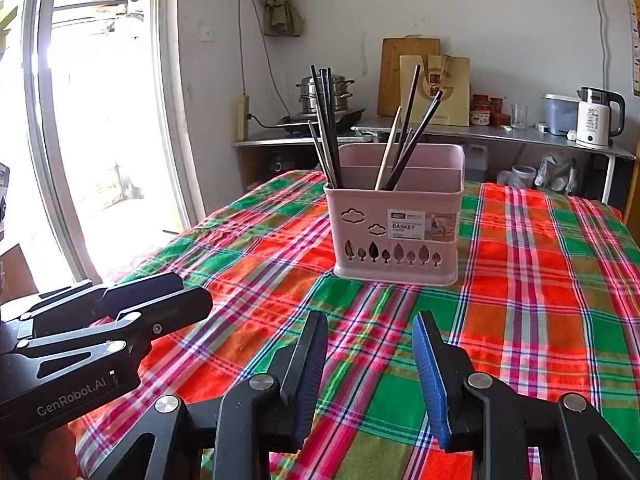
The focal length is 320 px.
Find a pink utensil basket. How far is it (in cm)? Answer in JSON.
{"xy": [391, 237], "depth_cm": 34.2}
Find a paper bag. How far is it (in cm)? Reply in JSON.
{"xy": [448, 73], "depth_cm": 122.2}
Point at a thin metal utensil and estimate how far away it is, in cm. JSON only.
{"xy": [394, 183], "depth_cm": 31.4}
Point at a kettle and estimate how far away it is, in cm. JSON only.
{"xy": [593, 111], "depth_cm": 91.8}
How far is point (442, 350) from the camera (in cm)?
9.5
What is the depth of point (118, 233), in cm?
225.4
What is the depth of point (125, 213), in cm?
265.5
